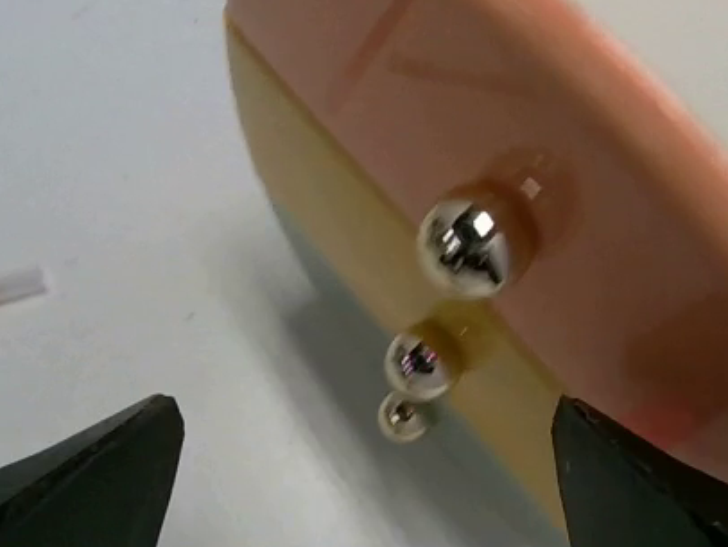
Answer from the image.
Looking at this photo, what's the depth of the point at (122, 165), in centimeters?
39.1cm
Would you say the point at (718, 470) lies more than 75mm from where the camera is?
yes
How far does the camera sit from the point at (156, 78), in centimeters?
41.5cm
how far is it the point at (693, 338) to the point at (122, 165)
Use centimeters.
34.4cm
